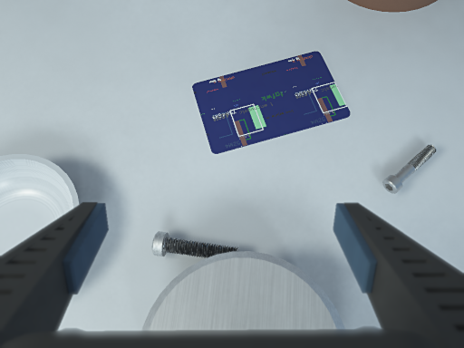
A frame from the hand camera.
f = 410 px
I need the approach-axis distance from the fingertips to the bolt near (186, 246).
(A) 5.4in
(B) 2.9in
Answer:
(B) 2.9in
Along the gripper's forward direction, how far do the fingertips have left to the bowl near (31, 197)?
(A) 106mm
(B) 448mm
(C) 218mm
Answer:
(A) 106mm
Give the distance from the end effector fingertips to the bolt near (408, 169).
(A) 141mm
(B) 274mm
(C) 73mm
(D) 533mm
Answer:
(A) 141mm
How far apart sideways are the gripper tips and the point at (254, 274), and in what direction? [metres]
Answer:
Right: 0.013m.
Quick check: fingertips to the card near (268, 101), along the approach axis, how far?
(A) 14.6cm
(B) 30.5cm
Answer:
(A) 14.6cm
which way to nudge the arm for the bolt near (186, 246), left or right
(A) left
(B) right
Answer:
(A) left
